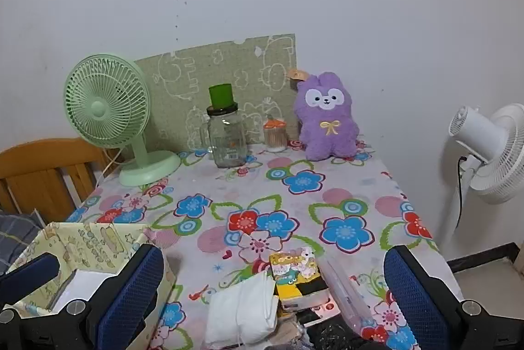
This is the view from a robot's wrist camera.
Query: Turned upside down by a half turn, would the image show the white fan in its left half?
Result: yes
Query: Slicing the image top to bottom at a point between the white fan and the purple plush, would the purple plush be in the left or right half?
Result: left
